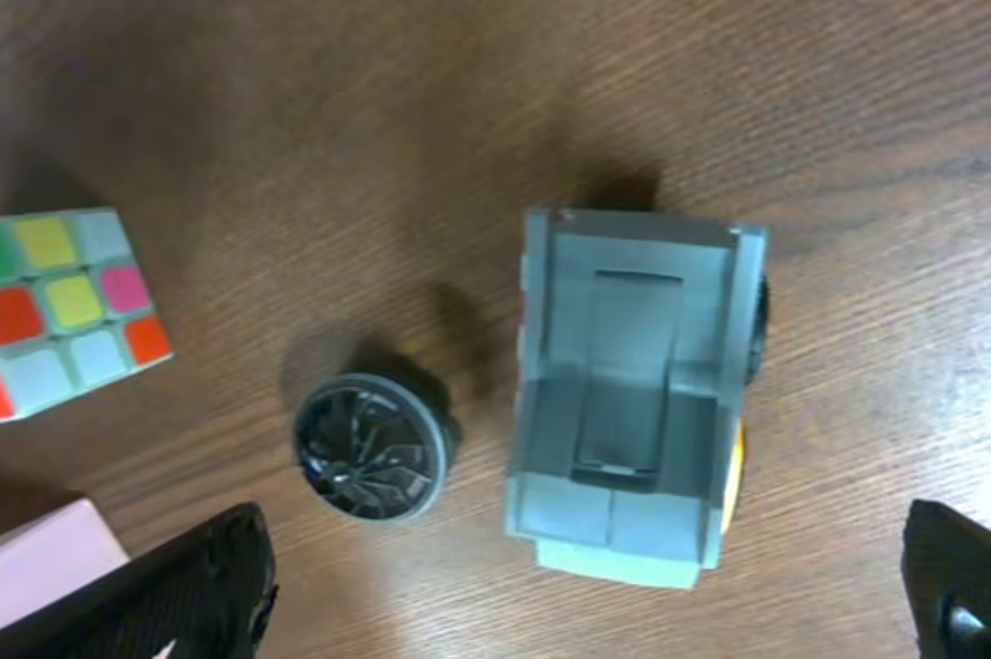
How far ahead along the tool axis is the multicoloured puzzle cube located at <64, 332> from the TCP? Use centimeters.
about 9.5 cm

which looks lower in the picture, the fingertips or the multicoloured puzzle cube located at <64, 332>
the fingertips

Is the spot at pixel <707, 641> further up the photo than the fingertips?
no

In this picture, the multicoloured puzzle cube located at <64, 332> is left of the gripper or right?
left

